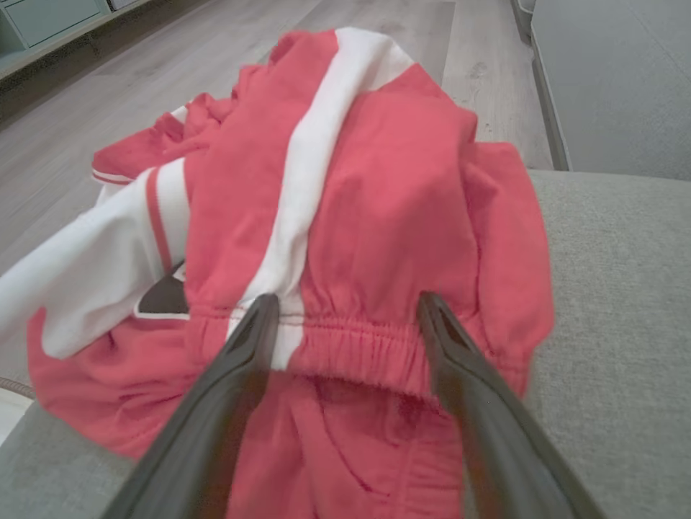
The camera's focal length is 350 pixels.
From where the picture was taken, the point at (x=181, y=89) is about 1.452 m away.
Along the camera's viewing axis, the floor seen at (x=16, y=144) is 1.287 m out.
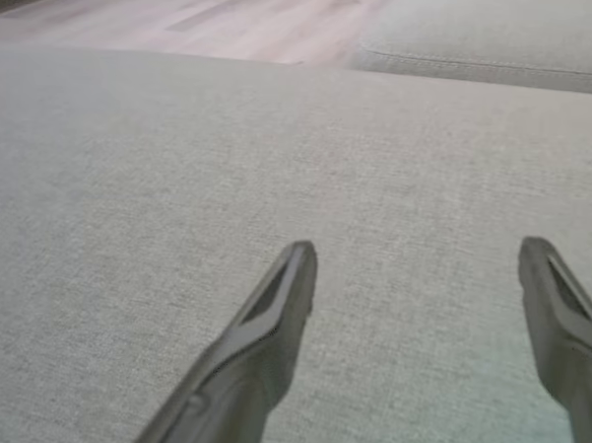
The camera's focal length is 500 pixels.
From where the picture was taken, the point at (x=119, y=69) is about 0.408 m away.
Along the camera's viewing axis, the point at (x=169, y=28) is 1.836 m out.
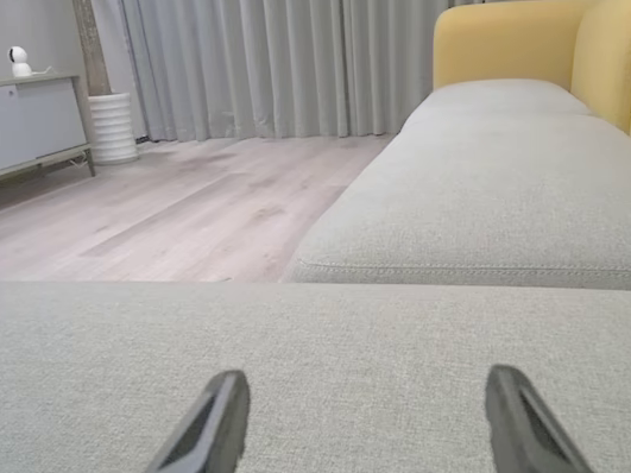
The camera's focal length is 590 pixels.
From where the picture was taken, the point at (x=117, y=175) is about 3.276 m away.
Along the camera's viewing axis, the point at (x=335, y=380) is 0.324 m out.
